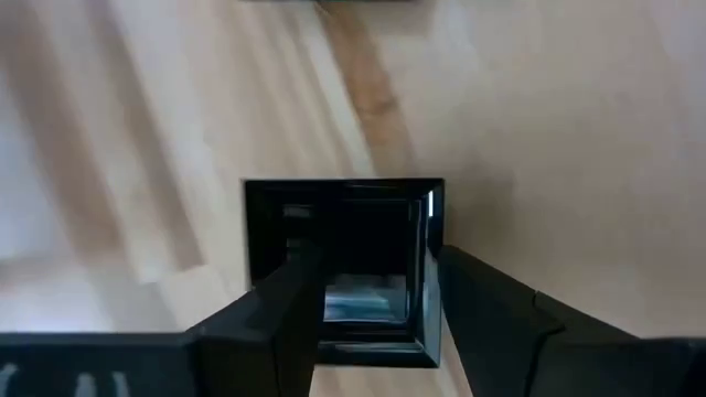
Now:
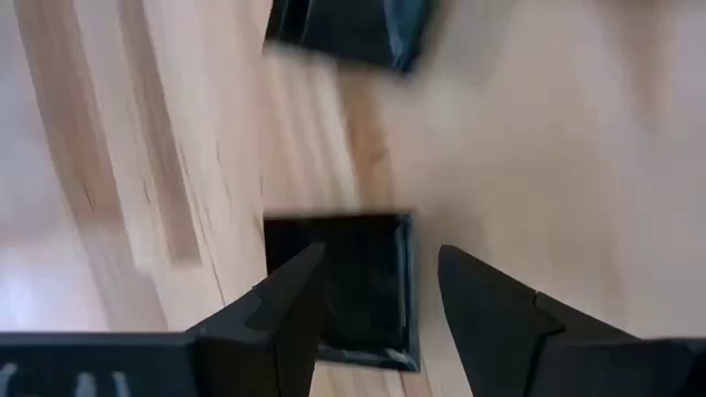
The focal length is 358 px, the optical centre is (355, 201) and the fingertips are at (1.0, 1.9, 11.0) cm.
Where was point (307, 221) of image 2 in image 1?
[310, 191]
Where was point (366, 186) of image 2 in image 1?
[377, 146]
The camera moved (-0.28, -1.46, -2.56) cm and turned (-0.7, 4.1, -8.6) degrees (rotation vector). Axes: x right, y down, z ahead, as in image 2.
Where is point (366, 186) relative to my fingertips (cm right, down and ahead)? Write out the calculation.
Same point in image 1: (377, 146)
Lens distortion: small
Without the rotation = (377, 146) rotated by (0.7, -4.1, 8.6) degrees = (360, 144)
Disparity in y = 144 - 186 = -42 px
Pixels from centre = 144 - 201 = -57 px
Depth = (focal length * move down - pixels from centre * move ahead) / disparity = (358 * (-1.46) - (-57) * (-2.56)) / (-42) = (-522.68 - 145.92) / (-42) = -668.6 / (-42) = 15.9 cm
Right of the camera = (x - centre x) * depth / focal length = (366 - 355) * 15.9 / 358 = 0.5 cm
Down from the camera = (y - centre y) * depth / focal length = (186 - 201) * 15.9 / 358 = -0.7 cm
From the fingertips = (right, down, depth) - fingertips = (0.5, -0.7, 15.9) - (1.0, 1.9, 11.0) = (-0.5, -2.6, 4.9) cm
Is that point where the fingertips would close? no
